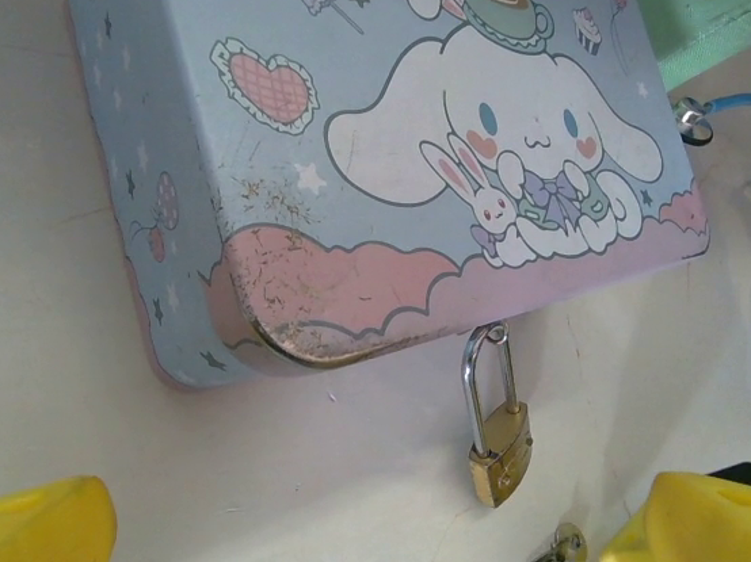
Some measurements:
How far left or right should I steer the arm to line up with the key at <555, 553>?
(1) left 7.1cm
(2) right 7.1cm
(2) right 7.1cm
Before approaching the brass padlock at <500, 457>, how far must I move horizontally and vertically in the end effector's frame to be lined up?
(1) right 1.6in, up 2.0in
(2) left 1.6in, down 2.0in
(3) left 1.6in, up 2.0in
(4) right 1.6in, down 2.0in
(4) right 1.6in, down 2.0in
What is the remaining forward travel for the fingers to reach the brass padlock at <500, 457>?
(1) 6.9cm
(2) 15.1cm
(1) 6.9cm
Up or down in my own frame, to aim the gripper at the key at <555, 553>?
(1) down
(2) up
(1) down
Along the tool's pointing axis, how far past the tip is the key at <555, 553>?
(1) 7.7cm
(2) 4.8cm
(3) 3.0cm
(1) 7.7cm
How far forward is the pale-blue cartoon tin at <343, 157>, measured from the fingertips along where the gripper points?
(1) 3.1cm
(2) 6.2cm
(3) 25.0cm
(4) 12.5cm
(1) 3.1cm
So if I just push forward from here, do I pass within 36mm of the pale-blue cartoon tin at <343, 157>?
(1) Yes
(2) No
(2) No
